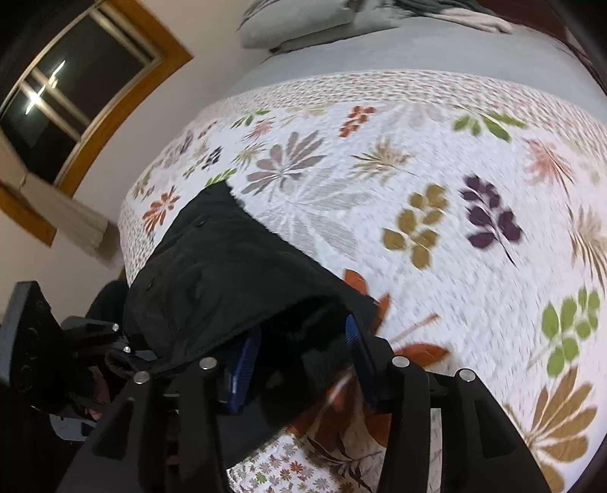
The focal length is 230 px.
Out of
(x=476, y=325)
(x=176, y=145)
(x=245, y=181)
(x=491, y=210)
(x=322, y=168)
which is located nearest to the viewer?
(x=476, y=325)

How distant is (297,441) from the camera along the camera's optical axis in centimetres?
15.7

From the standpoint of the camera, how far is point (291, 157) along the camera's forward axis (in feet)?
1.260

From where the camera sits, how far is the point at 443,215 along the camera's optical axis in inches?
7.43

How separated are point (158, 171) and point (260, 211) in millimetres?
673

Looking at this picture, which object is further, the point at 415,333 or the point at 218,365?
the point at 415,333

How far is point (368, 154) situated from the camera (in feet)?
0.928

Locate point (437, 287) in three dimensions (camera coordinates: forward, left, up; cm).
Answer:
(16.6, -11.0, -2.4)

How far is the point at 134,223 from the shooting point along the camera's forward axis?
0.597m

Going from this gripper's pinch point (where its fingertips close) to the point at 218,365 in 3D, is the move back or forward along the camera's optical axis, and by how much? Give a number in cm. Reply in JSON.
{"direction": "back", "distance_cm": 5.5}

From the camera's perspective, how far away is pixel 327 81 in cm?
49.1

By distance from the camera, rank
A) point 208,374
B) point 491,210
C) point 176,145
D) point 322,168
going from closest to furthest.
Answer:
point 208,374 < point 491,210 < point 322,168 < point 176,145

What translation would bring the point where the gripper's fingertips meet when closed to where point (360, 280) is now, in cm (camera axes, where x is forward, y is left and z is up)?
(7.7, -5.1, 1.6)

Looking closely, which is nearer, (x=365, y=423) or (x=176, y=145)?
(x=365, y=423)

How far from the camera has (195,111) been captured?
51.74 inches

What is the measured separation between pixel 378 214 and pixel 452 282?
0.340 ft

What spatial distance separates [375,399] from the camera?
63mm

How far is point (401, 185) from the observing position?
0.230 meters

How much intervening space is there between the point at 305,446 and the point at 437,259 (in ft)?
0.649

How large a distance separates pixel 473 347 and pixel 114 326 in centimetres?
30.5

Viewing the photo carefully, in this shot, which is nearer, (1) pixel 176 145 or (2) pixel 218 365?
(2) pixel 218 365

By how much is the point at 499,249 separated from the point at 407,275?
91 mm

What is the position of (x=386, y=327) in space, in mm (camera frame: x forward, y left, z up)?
(174, -68, -56)

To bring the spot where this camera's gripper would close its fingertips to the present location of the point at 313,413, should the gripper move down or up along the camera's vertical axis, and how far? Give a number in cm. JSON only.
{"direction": "down", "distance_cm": 9.5}

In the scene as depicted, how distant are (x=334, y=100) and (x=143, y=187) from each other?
0.750m

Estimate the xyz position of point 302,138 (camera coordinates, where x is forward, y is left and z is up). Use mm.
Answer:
(402, 2, 226)

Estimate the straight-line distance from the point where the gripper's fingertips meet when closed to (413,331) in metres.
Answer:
0.093
